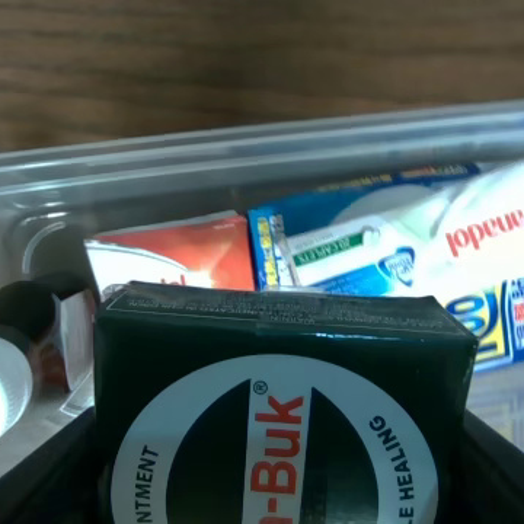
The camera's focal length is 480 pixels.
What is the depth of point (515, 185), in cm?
20.9
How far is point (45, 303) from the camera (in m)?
0.176
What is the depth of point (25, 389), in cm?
13.7
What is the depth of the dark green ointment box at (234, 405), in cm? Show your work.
Physical size ≈ 5.8 cm
Edge pixels: (97, 402), (462, 412)
Size in the image = √((462 − 97)² + (412 − 402)²) = 365 px
Distance = focal length × physical size ÷ size in the image = 480 × 5.8 ÷ 365 = 7.6 cm
